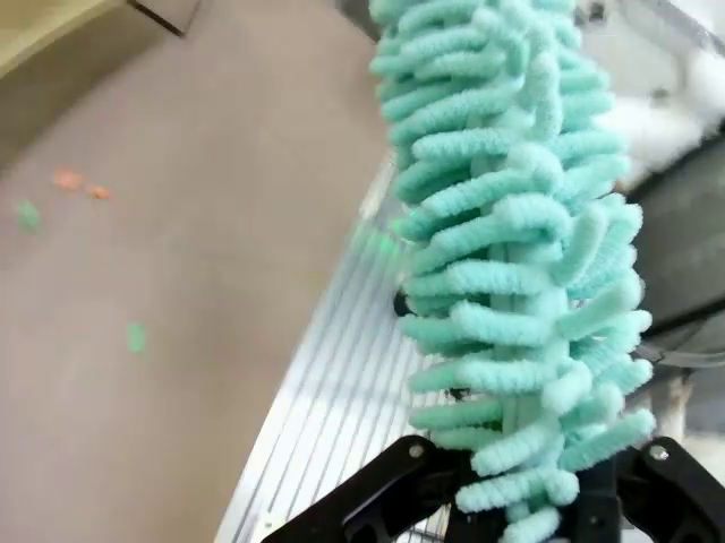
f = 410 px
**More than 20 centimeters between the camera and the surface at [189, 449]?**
yes

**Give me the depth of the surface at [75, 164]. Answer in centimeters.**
31.5 centimeters

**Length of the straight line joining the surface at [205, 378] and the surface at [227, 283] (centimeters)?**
10.2 centimeters

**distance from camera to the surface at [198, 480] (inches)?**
13.6 inches

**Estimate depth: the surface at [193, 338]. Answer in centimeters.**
37.6 centimeters

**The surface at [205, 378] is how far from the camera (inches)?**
14.9 inches

